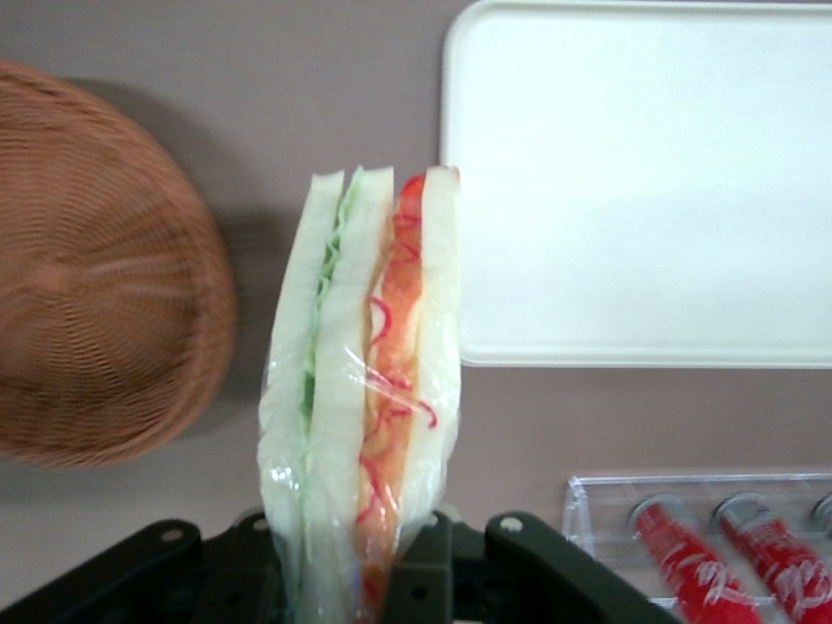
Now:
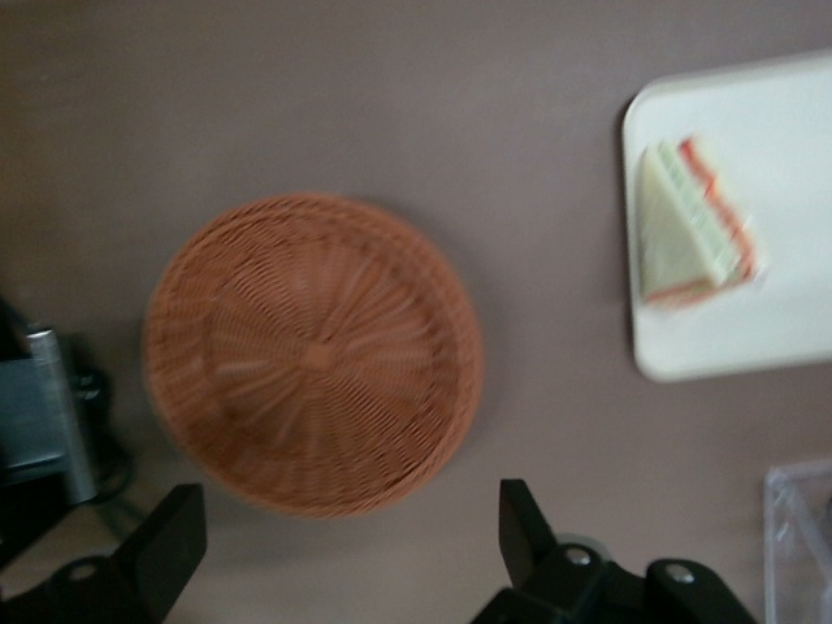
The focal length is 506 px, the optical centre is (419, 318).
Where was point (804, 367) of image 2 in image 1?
[622, 370]
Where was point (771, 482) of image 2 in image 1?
[571, 486]
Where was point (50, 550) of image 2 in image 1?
out of view
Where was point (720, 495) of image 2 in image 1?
[517, 493]
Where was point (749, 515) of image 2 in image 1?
[544, 515]
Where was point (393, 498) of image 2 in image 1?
[126, 456]
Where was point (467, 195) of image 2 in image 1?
[247, 105]
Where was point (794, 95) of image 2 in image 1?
[656, 48]
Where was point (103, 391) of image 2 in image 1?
out of view
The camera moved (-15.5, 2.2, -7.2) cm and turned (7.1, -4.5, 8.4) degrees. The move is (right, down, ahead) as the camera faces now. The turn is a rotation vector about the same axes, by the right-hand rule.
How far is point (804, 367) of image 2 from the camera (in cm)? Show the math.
In image 1: (622, 370)
Lens distortion: small
With the camera's turn undone = (622, 370) rotated by (-7.1, 4.5, -8.4) degrees = (684, 402)
Shift in x = 684 - 804 = -120 px
Pixels from centre = 684 - 419 = 265 px
Depth = (focal length · move right - pixels from centre · move ahead) / shift = (506 · (-15.5) - 265 · (-7.2)) / (-120) = (-7843 - (-1908)) / (-120) = -5935 / (-120) = 49.5 cm
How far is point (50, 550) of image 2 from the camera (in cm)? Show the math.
In image 1: out of view, so can't triangulate
Estimated depth ≈ 54.9 cm
